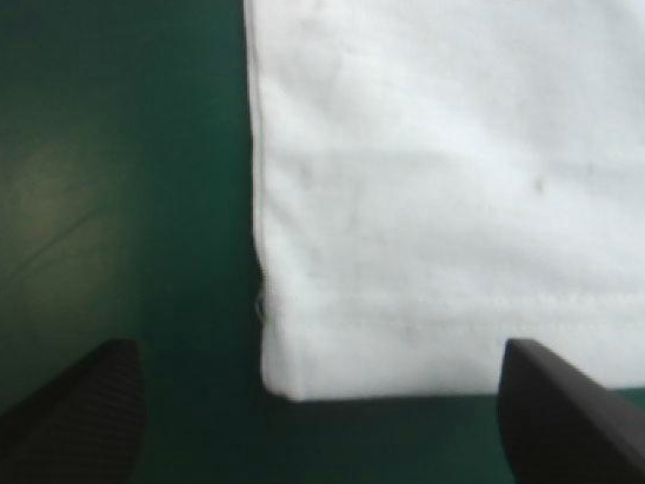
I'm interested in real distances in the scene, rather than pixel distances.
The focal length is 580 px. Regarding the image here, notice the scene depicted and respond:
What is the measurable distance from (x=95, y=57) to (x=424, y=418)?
11.9 centimetres

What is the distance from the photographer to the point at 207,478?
15.3cm

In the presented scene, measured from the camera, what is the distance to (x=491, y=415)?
0.497 ft

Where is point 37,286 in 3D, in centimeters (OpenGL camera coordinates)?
(-6.9, -1.1, -14.2)

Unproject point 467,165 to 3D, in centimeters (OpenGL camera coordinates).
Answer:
(3.6, 1.9, -14.2)

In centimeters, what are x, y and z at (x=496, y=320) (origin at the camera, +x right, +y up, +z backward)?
(4.3, -2.0, -14.7)

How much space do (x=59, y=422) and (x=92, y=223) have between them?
64 mm

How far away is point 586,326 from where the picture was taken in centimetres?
14.9

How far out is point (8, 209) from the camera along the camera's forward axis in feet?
0.456

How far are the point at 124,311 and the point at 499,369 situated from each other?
95mm

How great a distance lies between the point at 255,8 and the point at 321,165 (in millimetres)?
40

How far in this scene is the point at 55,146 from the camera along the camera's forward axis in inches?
5.39

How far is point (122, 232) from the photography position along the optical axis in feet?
0.462

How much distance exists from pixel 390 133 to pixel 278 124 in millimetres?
27

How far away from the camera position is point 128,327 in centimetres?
14.5

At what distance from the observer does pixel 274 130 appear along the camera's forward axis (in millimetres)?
140

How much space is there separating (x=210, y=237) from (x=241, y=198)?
12 millimetres

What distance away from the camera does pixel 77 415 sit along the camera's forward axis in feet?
0.301
